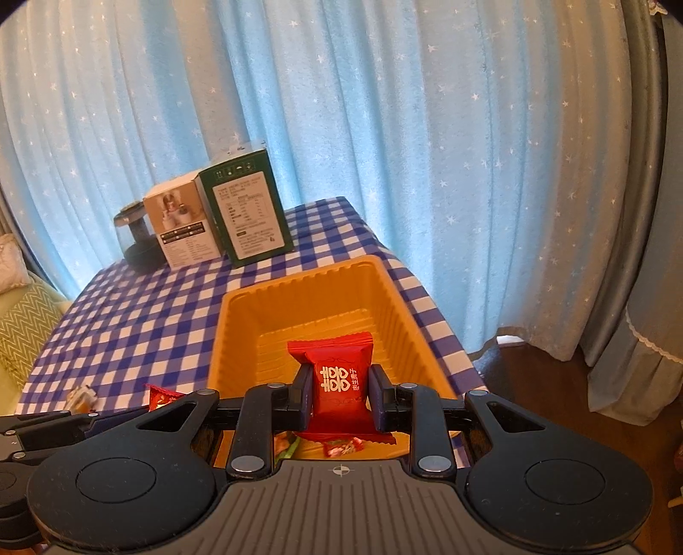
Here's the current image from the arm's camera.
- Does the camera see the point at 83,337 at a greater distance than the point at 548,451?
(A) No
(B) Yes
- B
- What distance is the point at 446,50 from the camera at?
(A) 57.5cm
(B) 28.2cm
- A
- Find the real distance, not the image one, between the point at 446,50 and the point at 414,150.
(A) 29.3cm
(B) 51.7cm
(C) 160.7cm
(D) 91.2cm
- A
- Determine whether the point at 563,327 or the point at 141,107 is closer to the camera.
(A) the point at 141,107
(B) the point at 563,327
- A
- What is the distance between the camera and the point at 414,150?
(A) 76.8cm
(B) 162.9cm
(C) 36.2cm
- A
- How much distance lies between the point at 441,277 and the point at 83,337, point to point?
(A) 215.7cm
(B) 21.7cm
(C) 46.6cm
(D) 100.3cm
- D
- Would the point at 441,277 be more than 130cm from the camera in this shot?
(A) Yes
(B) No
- B
